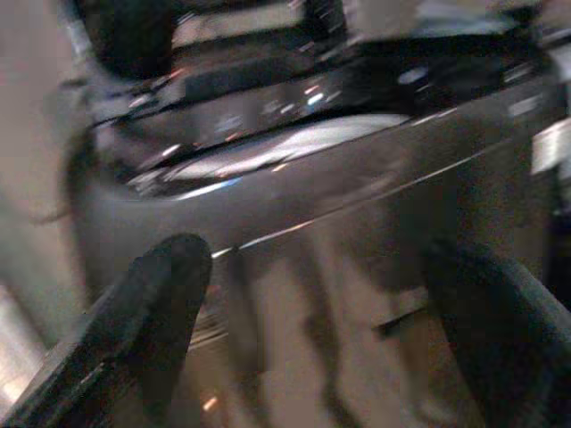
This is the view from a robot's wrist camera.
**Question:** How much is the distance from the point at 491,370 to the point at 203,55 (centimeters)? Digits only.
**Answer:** 60.5

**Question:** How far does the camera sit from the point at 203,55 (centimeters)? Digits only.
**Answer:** 57.7

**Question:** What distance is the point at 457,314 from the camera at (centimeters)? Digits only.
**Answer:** 8.4

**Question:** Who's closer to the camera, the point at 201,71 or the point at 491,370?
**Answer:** point at 491,370

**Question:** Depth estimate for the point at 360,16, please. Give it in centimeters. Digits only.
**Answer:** 68.3

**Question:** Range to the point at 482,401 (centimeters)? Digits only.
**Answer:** 7.4

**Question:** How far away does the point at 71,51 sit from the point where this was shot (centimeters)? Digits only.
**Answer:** 49.0

